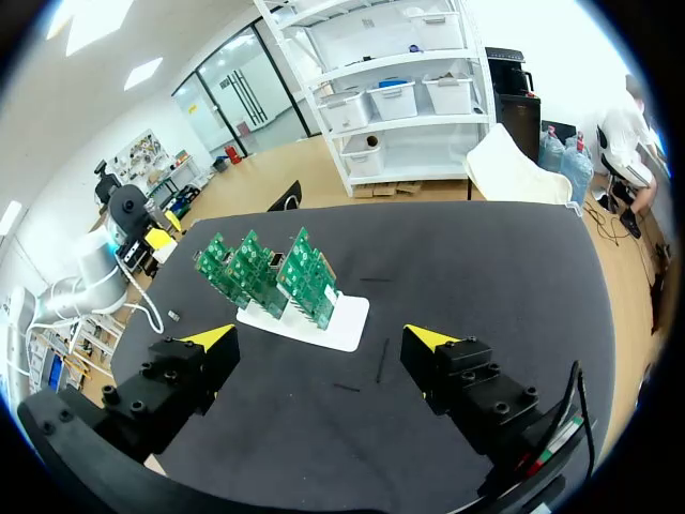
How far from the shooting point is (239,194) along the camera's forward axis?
2.772 m

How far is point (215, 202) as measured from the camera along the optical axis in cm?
294.2

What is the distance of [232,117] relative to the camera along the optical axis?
11.200ft

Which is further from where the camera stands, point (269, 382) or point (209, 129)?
point (209, 129)

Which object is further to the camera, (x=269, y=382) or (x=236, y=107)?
(x=236, y=107)

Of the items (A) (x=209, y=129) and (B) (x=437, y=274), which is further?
(A) (x=209, y=129)

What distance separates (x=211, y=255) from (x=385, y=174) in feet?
4.928

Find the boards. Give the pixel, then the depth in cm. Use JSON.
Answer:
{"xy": [270, 273], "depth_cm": 28.9}

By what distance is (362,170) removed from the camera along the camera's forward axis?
5.198 feet

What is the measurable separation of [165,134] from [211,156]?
1.241 m

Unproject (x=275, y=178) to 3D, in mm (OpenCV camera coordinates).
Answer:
(-647, -884, 2647)

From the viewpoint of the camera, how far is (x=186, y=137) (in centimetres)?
351.8

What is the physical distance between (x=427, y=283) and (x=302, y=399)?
8.97 inches

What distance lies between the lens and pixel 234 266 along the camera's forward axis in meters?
0.238

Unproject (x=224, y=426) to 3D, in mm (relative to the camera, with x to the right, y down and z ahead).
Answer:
(-156, 266, 234)

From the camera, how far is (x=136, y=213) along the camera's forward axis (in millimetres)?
259

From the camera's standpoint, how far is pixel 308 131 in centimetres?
327.3

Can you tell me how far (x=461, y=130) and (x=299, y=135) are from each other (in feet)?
8.933
